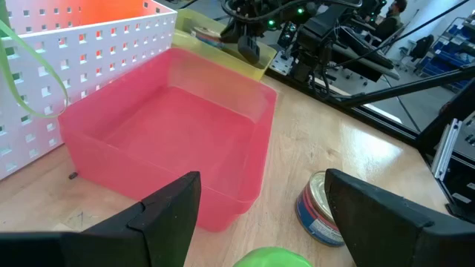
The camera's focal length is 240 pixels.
What is the vertical displacement of the can at pixel (312, 208) from the gripper axis in the tool frame in metres?
=> down by 0.113 meters
I need to center on the can at pixel (312, 208). Shift left or right?
=> right
How much further along its pointing direction must the tool tip go to reach the level of the pink tray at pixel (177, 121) in metres?
=> 0.246 meters
Ignoring left-right and up-down, how far ahead of the fingers along the gripper's pointing direction is the can at pixel (312, 208) in metres?
=> 0.131 meters
Tell me whether the pink tray sits left of the fingers. Yes or no?
=> yes
